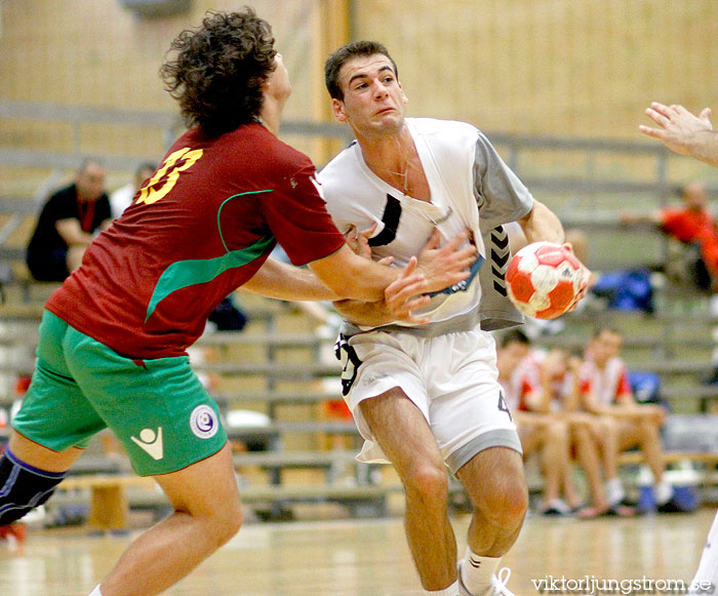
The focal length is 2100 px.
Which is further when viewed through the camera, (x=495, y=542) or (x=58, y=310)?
(x=495, y=542)

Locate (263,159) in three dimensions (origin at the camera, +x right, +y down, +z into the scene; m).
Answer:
(-0.28, -0.40, 6.07)

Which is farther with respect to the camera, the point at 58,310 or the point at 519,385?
the point at 519,385

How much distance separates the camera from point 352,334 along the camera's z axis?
7.87 m

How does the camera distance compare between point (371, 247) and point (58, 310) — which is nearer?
point (58, 310)

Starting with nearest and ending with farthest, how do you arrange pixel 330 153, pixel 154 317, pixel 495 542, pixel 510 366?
1. pixel 154 317
2. pixel 495 542
3. pixel 510 366
4. pixel 330 153

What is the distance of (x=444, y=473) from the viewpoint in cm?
692

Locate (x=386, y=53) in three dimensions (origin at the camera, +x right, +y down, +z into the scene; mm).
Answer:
(101, -909, 7812)

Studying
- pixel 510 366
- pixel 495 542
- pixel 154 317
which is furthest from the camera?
pixel 510 366

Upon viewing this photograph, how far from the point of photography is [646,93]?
25234 millimetres

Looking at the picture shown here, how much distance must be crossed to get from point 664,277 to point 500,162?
15365mm

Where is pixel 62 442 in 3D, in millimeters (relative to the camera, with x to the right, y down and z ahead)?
(-884, 431, 6246)

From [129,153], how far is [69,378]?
2309 cm

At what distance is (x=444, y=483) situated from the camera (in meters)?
6.88

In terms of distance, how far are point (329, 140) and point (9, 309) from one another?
30.1 ft

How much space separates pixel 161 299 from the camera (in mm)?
5910

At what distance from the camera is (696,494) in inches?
742

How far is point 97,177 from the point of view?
55.5 feet

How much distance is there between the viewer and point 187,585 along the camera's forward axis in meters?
10.3

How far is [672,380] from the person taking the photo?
70.9 feet

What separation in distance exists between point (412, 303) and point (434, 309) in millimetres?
803

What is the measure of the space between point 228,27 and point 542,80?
20.5m

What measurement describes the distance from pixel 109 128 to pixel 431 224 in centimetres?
2200
